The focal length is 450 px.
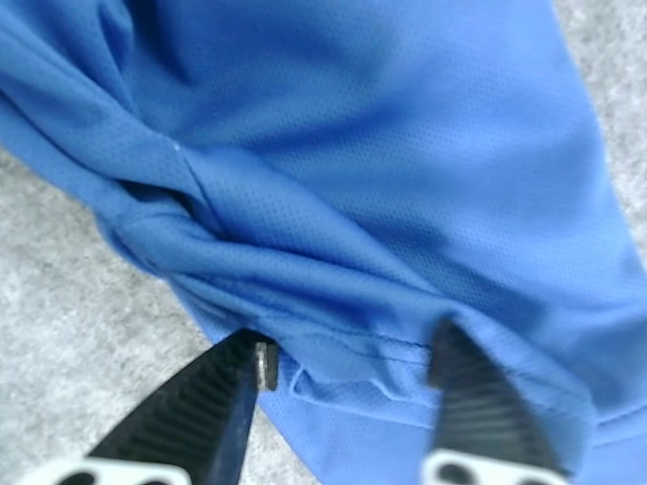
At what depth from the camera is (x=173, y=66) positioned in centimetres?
11.4

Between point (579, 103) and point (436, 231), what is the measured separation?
0.050m

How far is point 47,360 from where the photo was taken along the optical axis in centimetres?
12.9

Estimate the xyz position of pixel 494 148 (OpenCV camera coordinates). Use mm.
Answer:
(44, -25, 122)

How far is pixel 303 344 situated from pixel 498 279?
0.060m

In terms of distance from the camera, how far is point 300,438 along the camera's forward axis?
0.460 ft

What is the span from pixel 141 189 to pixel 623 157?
0.142 m

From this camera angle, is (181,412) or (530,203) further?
(530,203)

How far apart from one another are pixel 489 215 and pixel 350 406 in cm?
6.8

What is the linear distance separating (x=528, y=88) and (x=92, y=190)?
0.111 metres

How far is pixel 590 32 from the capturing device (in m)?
0.130

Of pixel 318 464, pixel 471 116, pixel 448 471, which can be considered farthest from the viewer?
pixel 318 464

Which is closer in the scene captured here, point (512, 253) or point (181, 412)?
point (181, 412)

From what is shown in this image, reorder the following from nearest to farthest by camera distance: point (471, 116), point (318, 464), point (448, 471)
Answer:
point (448, 471)
point (471, 116)
point (318, 464)

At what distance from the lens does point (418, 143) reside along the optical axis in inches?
4.73

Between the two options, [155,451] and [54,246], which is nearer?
[155,451]

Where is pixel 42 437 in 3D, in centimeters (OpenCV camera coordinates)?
(-8.6, 5.8, 13.6)

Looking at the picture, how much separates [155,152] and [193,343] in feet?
0.192

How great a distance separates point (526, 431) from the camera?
84 mm

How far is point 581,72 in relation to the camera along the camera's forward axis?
0.133 metres

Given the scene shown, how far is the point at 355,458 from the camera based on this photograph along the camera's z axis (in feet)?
0.473

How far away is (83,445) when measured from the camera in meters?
0.139

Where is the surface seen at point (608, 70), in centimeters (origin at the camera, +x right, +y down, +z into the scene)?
(8.1, -5.1, 13.4)
